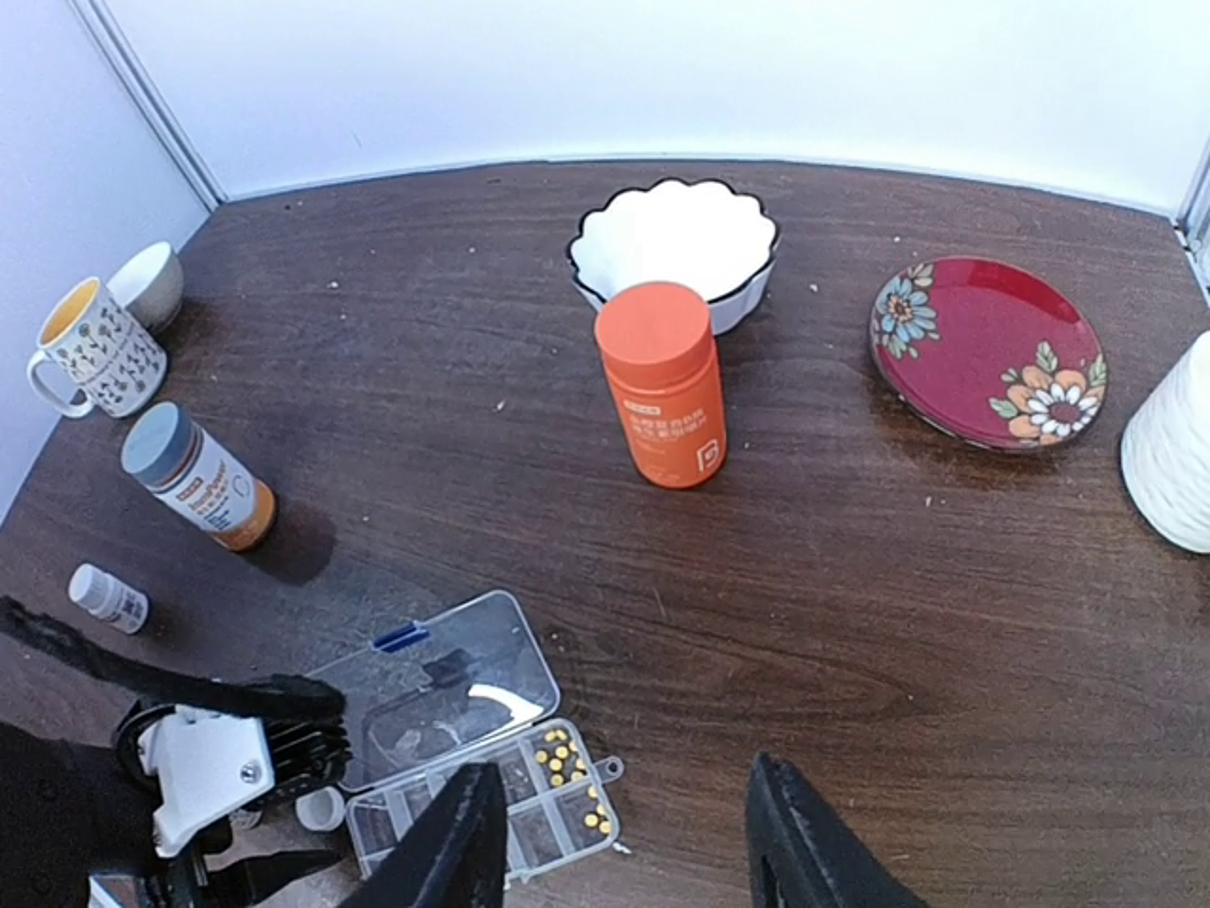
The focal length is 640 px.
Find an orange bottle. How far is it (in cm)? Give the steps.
Position in the image: (653, 330)
Opposite edges: (612, 395), (718, 375)
Size in pixels = sqrt((718 - 612)**2 + (395 - 375)**2) = 108 px
Real size ~ 4.9 cm
Depth = focal length * real size / size in pixels = 640 * 4.9 / 108 = 29.0 cm
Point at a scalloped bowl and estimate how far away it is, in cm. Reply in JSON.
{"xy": [704, 237], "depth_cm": 43.5}
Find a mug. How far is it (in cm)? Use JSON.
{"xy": [89, 339], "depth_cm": 43.6}
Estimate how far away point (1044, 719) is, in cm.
24.0
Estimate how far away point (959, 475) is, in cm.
32.0
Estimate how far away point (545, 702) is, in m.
0.286
